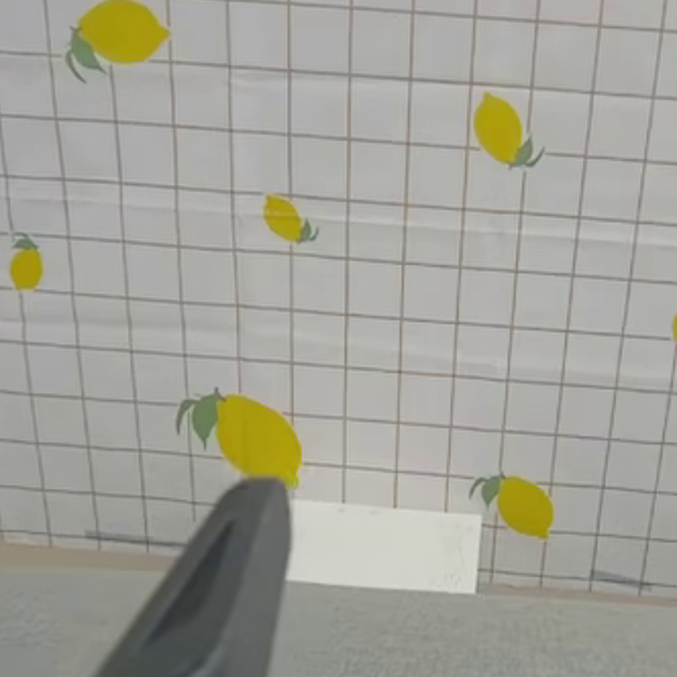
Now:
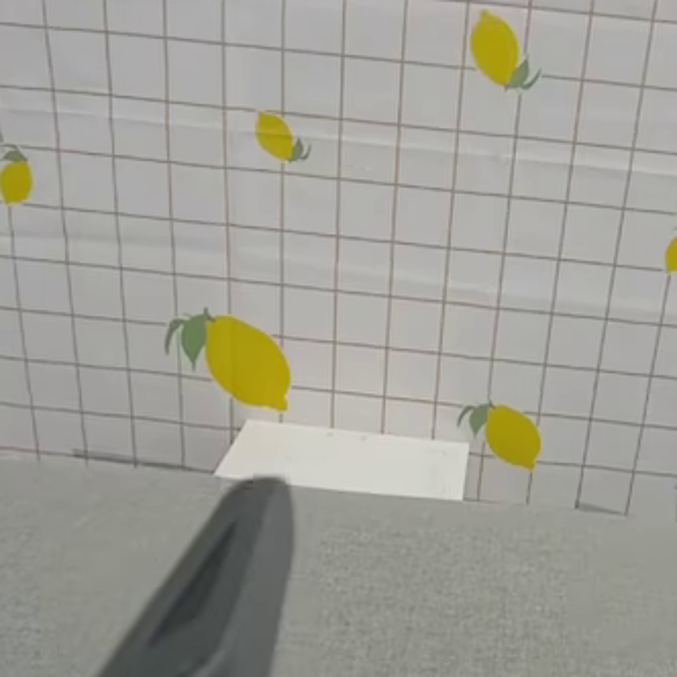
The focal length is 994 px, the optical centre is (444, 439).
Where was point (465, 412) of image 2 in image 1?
[477, 484]
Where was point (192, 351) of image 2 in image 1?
[203, 431]
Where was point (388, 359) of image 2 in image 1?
[399, 434]
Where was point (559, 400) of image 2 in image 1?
[571, 470]
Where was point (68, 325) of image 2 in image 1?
[79, 407]
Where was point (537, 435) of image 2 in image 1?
[550, 505]
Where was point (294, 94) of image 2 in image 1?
[301, 178]
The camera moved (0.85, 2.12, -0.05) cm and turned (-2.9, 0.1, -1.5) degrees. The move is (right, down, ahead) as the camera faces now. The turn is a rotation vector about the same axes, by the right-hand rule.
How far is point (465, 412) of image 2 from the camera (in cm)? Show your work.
In image 1: (477, 484)
Lens distortion: small
Without the rotation = (477, 484) rotated by (2.9, -0.1, 1.5) degrees = (475, 434)
Parallax in y = 434 − 412 = 22 px
Pixels from centre = 434 − 439 = -5 px
Depth = (focal length × move down − pixels from centre × move ahead) ÷ parallax = (994 × 2.12 − (-5) × (-0.05)) ÷ 22 = (2107.28 − 0.25) ÷ 22 = 2107.03 ÷ 22 = 95.8 cm
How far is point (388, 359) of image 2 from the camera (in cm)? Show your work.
In image 1: (399, 434)
Lens distortion: small
Without the rotation = (399, 434) rotated by (2.9, -0.1, 1.5) degrees = (398, 382)
Parallax in y = 382 − 359 = 23 px
Pixels from centre = 382 − 439 = -57 px
Depth = (focal length × move down − pixels from centre × move ahead) ÷ parallax = (994 × 2.12 − (-57) × (-0.05)) ÷ 23 = (2107.28 − 2.85) ÷ 23 = 2104.43 ÷ 23 = 91.5 cm
